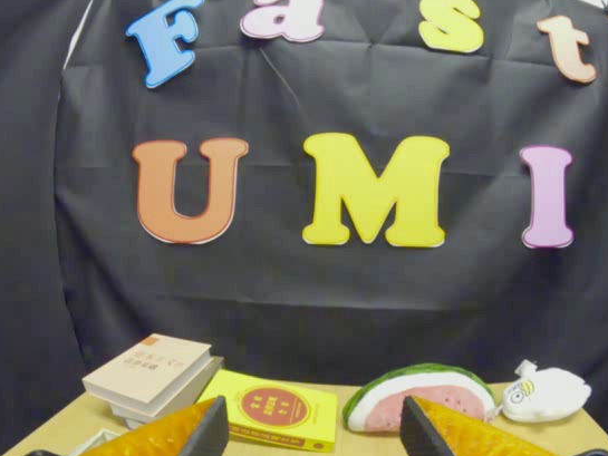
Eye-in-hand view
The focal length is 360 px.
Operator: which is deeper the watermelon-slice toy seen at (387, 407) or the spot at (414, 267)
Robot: the spot at (414, 267)
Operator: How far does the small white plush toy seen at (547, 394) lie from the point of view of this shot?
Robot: ~0.51 m
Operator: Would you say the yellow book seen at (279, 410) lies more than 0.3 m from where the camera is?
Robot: yes
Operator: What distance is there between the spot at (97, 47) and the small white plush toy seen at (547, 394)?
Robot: ~1.69 m
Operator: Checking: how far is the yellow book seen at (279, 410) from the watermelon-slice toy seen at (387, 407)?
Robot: ~0.20 m
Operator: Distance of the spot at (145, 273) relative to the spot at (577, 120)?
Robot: ~1.32 m
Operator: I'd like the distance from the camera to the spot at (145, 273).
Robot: ~0.93 m
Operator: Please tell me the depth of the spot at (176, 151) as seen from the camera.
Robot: ~0.92 m
